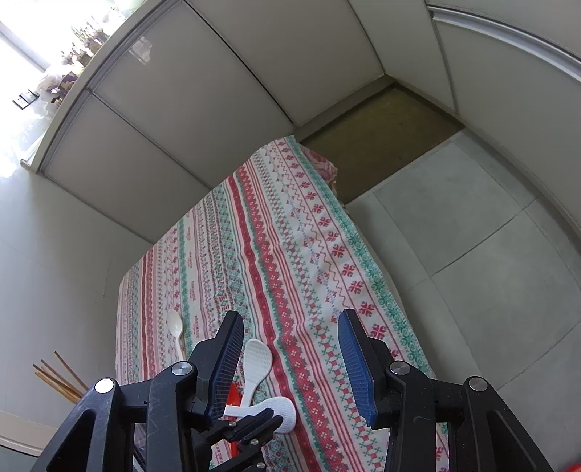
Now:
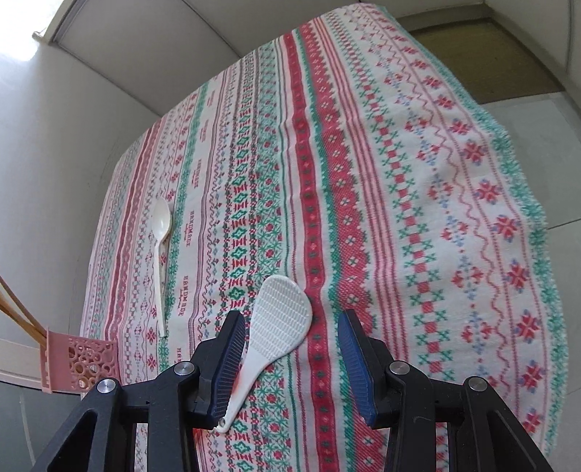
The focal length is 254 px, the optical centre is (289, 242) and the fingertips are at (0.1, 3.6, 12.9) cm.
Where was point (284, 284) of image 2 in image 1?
[256, 343]
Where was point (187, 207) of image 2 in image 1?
[191, 313]
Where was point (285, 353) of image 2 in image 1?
[263, 378]
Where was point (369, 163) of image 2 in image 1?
[287, 271]
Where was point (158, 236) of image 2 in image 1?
[176, 334]
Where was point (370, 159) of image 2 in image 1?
[287, 269]
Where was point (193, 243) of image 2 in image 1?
[201, 335]
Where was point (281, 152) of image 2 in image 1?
[241, 273]
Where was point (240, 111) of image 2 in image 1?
[211, 245]
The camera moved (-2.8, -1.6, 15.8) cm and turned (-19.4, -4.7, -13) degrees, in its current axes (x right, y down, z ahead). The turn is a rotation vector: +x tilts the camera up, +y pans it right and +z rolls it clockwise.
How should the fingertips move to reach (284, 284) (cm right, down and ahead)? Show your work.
Match in image 1: (256, 343)
Lens distortion: too large to triangulate
Estimated depth ~ 16.0 cm
Right of the camera = (x - centre x) * depth / focal length = (284 - 289) * 16.0 / 254 = -0.3 cm
Down from the camera = (y - centre y) * depth / focal length = (284 - 242) * 16.0 / 254 = 2.6 cm
Offset = (right, down, depth) - fingertips = (-0.3, 2.6, 16.0) - (0.1, 3.6, 12.9) = (-0.4, -1.0, 3.1) cm
Would the fingertips close on that exact spot? no
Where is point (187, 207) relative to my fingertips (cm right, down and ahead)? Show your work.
Match in image 1: (191, 313)
Lens distortion: too large to triangulate
Estimated depth ~ 24.9 cm
Right of the camera ~ -10.7 cm
Down from the camera ~ -3.7 cm
Offset = (right, down, depth) - fingertips = (-10.7, -3.7, 24.9) - (0.1, 3.6, 12.9) = (-10.8, -7.3, 12.0) cm
Would the fingertips close on that exact spot? no
